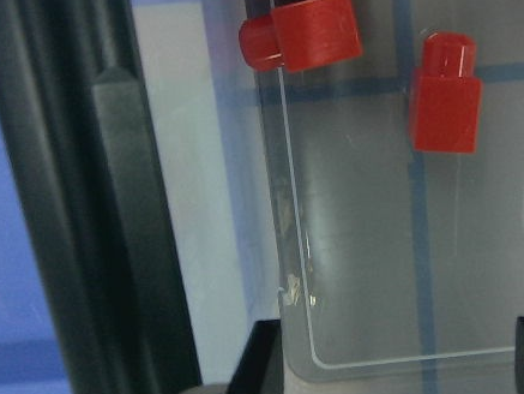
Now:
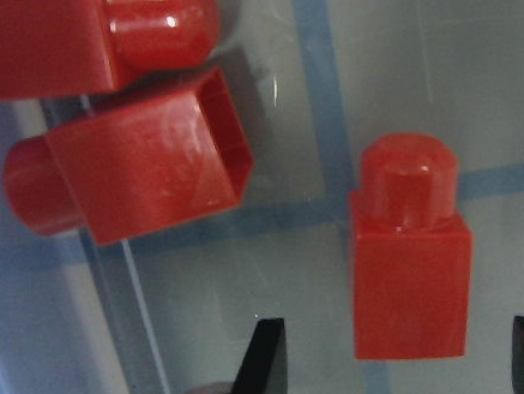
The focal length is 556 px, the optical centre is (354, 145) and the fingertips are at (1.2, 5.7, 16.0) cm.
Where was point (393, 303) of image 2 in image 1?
[435, 117]
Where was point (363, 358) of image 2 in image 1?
[416, 148]
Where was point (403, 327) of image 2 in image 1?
[439, 131]
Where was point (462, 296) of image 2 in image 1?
[473, 115]
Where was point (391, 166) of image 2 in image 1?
[440, 42]
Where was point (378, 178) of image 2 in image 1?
[432, 49]
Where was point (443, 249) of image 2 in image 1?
[465, 87]
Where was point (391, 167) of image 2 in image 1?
[440, 42]
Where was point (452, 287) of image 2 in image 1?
[468, 110]
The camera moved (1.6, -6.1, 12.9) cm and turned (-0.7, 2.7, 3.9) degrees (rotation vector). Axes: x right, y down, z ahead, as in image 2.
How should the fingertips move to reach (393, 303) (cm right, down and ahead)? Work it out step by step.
Same point in image 1: (435, 117)
Lens distortion: small
Corrected for the turn = (435, 117) rotated by (0.7, -2.7, -3.9) degrees = (406, 106)
Shift in y = 106 - 303 = -197 px
Pixels from centre = 106 - 145 = -39 px
Depth = (focal length * move down - pixels from centre * move ahead) / shift = (556 * (-6.1) - (-39) * 12.9) / (-197) = (-3391.6 - (-503.1)) / (-197) = -2888.5 / (-197) = 14.7 cm
Right of the camera = (x - centre x) * depth / focal length = (393 - 354) * 14.7 / 556 = 1.0 cm
Down from the camera = (y - centre y) * depth / focal length = (303 - 145) * 14.7 / 556 = 4.2 cm
From the fingertips = (right, down, depth) - fingertips = (1.0, 4.2, 14.7) - (1.2, 5.7, 16.0) = (-0.2, -1.5, -1.3) cm
Between the fingers? maybe
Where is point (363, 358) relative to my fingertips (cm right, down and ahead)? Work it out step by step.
Same point in image 1: (416, 148)
Lens distortion: small
Corrected for the turn = (416, 148) rotated by (0.7, -2.7, -3.9) degrees = (389, 138)
Shift in y = 138 - 358 = -220 px
Pixels from centre = 138 - 145 = -7 px
Depth = (focal length * move down - pixels from centre * move ahead) / shift = (556 * (-6.1) - (-7) * 12.9) / (-220) = (-3391.6 - (-90.3)) / (-220) = -3301.3 / (-220) = 15.0 cm
Right of the camera = (x - centre x) * depth / focal length = (363 - 354) * 15.0 / 556 = 0.2 cm
Down from the camera = (y - centre y) * depth / focal length = (358 - 145) * 15.0 / 556 = 5.7 cm
From the fingertips = (right, down, depth) - fingertips = (0.2, 5.7, 15.0) - (1.2, 5.7, 16.0) = (-1.0, 0.0, -1.0) cm
Between the fingers? yes
